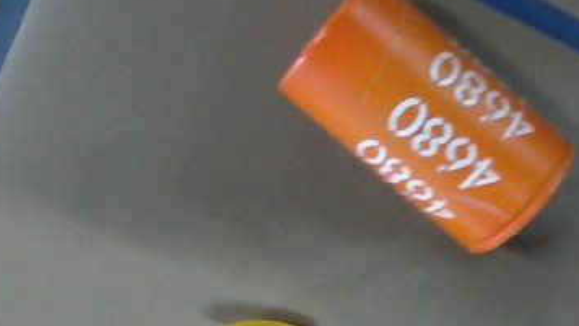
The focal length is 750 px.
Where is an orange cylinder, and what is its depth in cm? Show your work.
Position in the image: (413, 105)
Edges: (322, 26), (538, 212)
Size in the image = √((538 - 322)² + (212 - 26)²) = 285 px
Physical size ≈ 8.0 cm
Depth = focal length × physical size / size in the image = 750 × 8.0 / 285 = 21.1 cm
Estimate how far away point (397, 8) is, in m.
0.214
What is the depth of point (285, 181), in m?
0.258
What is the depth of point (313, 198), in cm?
25.9
